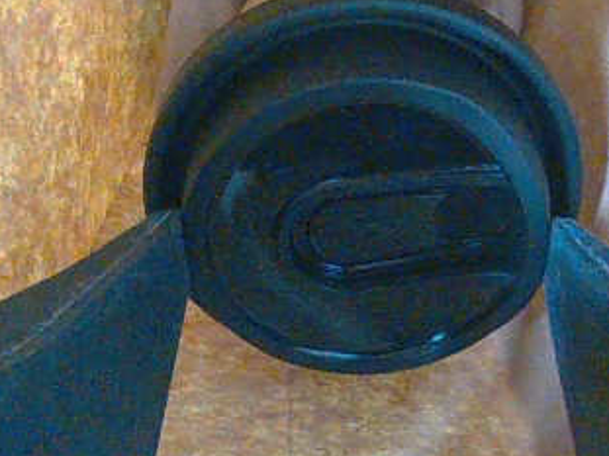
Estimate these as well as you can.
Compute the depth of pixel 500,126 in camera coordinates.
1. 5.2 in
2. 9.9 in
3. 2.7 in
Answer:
1
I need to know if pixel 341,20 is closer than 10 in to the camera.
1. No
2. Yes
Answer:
2
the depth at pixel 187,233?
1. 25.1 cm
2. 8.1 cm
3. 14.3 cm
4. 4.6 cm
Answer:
3
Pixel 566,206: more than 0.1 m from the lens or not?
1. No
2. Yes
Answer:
2
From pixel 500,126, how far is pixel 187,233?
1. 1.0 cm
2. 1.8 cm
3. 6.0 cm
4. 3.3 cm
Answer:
3
